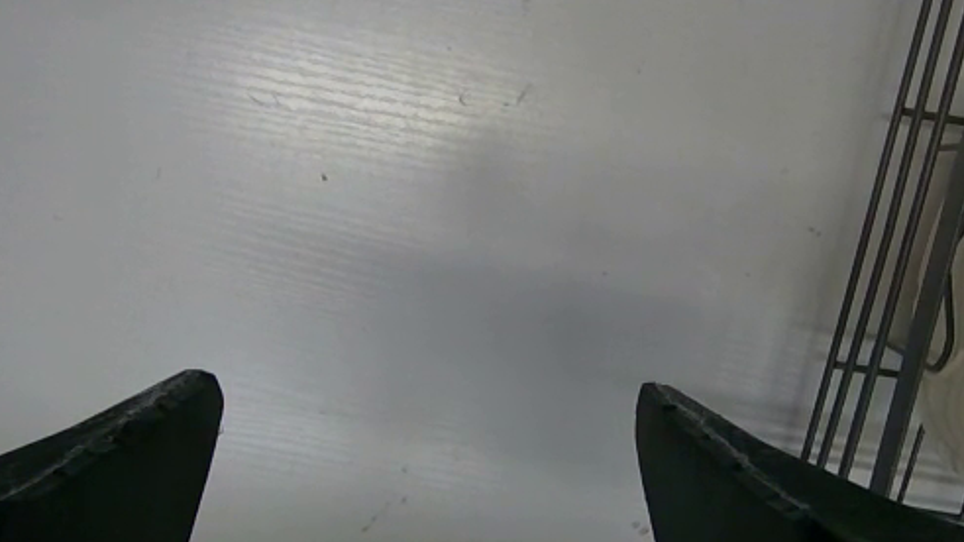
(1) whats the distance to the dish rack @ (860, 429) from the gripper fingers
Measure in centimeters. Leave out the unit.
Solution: 28.3
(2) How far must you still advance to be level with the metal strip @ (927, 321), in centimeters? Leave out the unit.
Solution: 6.9
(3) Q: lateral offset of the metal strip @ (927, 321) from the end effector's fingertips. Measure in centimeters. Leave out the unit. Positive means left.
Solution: -15.4
